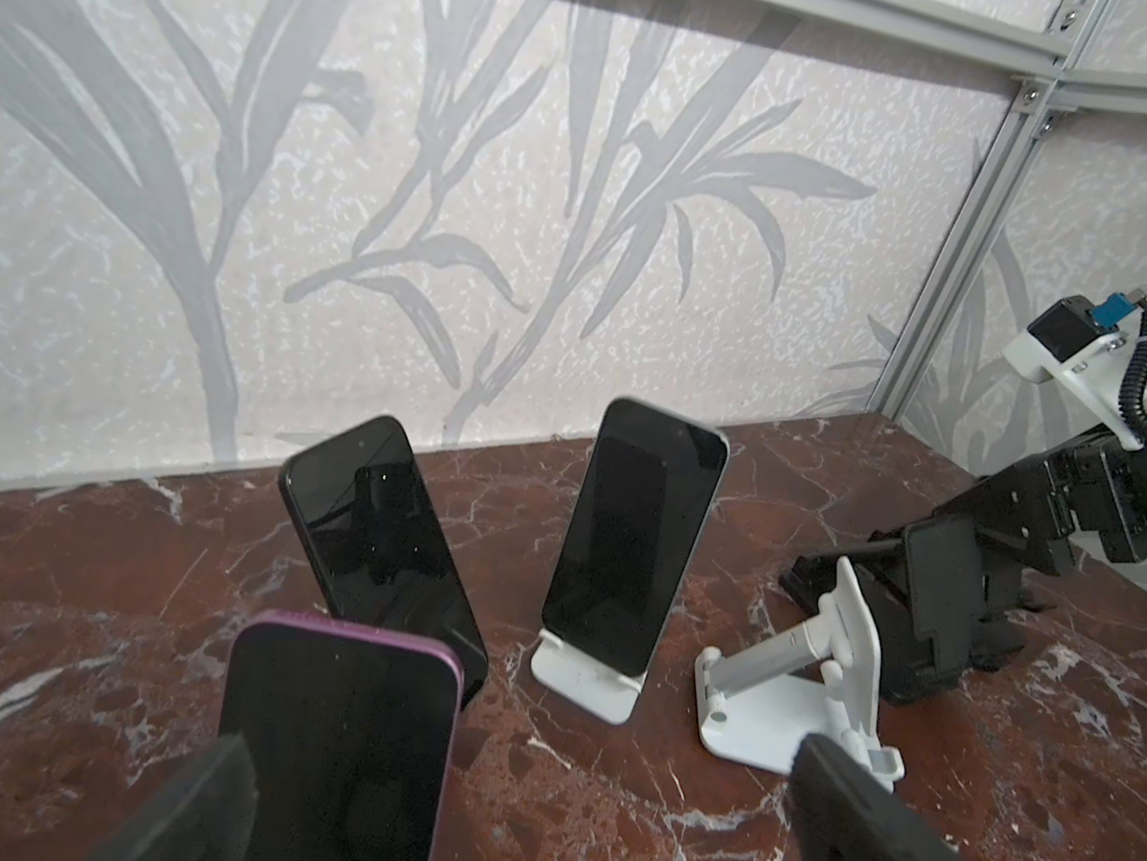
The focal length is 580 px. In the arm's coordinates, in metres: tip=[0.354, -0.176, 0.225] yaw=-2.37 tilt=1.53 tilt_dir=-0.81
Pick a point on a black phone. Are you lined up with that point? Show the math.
Black phone: pixel (377, 551)
Going straight down, the gripper lands: below the image
Error right in the image ≈ -0.055 m
Error up in the image ≈ 0.158 m
Image right, in the arm's axes = (cos(yaw), sin(yaw)) = (cos(-2.37), sin(-2.37)) = (-0.717, -0.697)
Image up, in the arm's axes = (-sin(yaw), cos(yaw)) = (0.697, -0.717)
Move = error right * image right + error up * image up = -0.055 * (-0.717, -0.697) + 0.158 * (0.697, -0.717) = (0.150, -0.075) m
Target = tip + move = (0.354, -0.176) + (0.150, -0.075) = (0.504, -0.251) m
Length of the move = sqrt(0.150^2 + (-0.075)^2) = 0.168 m
Lined up (within 0.02 m)? 0.168 >= 0.02, so no
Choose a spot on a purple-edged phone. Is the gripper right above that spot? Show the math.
Purple-edged phone: pixel (341, 776)
Going straight down, the gripper lands: below the image
Error right in the image ≈ -0.042 m
Error up in the image ≈ 0.048 m
Image right, in the arm's axes = (cos(yaw), sin(yaw)) = (cos(-2.37), sin(-2.37)) = (-0.717, -0.697)
Image up, in the arm's axes = (-sin(yaw), cos(yaw)) = (0.697, -0.717)
Move = error right * image right + error up * image up = -0.042 * (-0.717, -0.697) + 0.048 * (0.697, -0.717) = (0.064, -0.005) m
Target = tip + move = (0.354, -0.176) + (0.064, -0.005) = (0.418, -0.181) m
Length of the move = sqrt(0.064^2 + (-0.005)^2) = 0.064 m
Lined up (within 0.02 m)? 0.064 >= 0.02, so no
